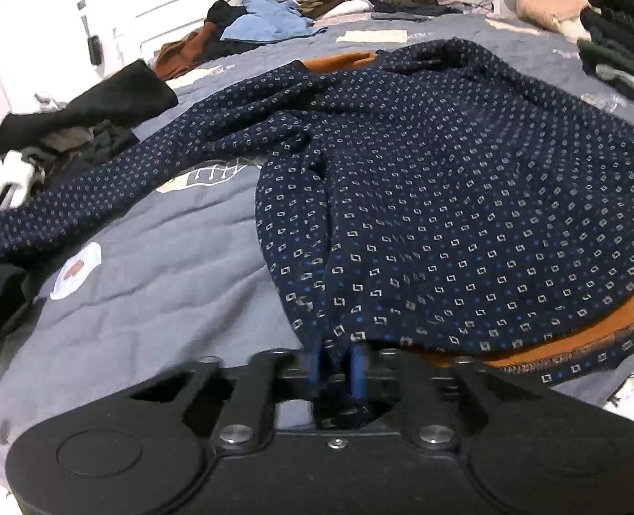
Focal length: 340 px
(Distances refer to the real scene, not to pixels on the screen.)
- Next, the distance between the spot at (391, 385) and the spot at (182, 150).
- 35.0 cm
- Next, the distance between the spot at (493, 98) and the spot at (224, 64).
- 78.0 cm
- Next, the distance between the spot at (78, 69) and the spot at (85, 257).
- 205.5 cm
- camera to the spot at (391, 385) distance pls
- 9.2 cm
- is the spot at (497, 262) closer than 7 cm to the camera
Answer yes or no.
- No
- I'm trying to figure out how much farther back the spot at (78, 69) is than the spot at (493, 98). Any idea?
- 112.1 cm
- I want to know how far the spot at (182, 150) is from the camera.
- 35.2 cm
